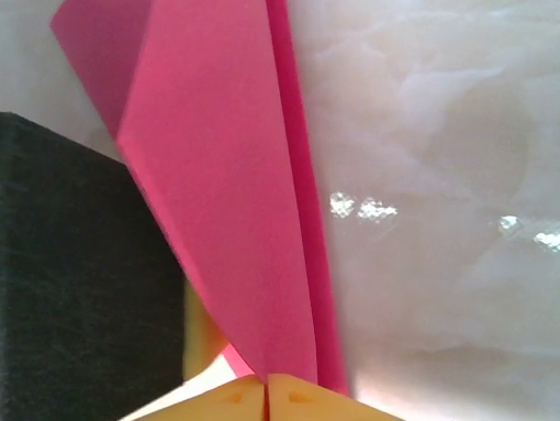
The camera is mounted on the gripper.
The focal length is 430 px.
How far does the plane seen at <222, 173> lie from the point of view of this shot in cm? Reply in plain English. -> Around 9.5 cm.
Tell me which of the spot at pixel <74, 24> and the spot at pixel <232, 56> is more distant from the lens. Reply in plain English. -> The spot at pixel <74, 24> sits farther back.
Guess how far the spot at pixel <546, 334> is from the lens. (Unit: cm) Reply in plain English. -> Depth: 9.8 cm.
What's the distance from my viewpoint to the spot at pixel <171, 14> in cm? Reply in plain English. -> 9.0 cm from the camera.
